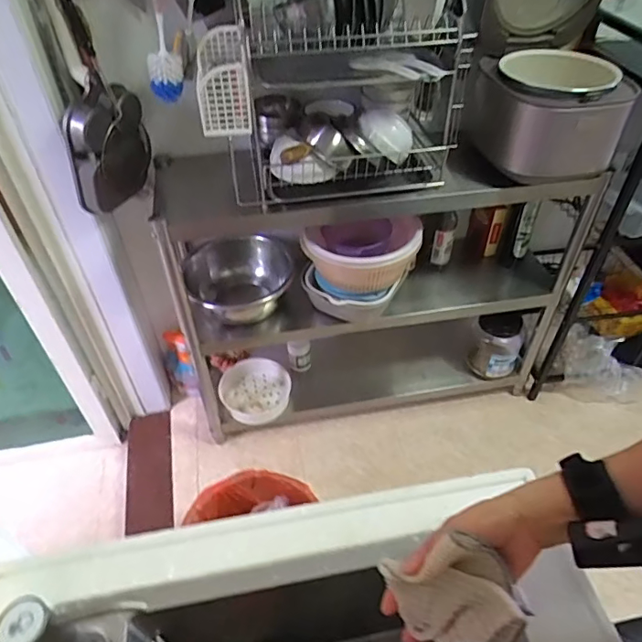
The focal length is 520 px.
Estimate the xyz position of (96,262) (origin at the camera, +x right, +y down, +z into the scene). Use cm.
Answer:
(-55.7, -14.6, 128.3)

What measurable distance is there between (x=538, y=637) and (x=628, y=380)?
1538 millimetres

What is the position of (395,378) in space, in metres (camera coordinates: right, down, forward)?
(0.251, 0.193, 1.743)

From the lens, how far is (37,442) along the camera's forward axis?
1706mm

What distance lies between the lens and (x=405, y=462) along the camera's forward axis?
1603 mm

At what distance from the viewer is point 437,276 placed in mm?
1524

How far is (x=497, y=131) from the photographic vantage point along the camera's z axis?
1.290 m

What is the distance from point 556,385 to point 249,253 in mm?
1157

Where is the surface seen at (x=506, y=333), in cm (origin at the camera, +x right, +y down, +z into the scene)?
(57.5, 3.8, 160.5)

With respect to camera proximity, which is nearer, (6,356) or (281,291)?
(281,291)

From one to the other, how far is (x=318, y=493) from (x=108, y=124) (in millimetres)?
1135

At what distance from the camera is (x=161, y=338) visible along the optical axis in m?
1.611

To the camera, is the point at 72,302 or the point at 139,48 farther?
the point at 72,302

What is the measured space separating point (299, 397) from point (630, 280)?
1.354 m

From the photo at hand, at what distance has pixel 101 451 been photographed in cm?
167.5

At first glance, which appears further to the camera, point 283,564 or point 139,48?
point 139,48

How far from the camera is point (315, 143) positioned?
3.347 feet

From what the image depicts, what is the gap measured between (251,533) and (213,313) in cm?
76.1

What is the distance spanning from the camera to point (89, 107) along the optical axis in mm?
1005

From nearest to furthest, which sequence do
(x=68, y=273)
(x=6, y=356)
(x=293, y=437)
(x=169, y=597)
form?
(x=169, y=597), (x=68, y=273), (x=6, y=356), (x=293, y=437)

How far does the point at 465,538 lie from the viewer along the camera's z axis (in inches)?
16.66

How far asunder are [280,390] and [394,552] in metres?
1.100

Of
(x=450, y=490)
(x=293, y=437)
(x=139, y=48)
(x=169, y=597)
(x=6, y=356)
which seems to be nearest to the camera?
(x=169, y=597)
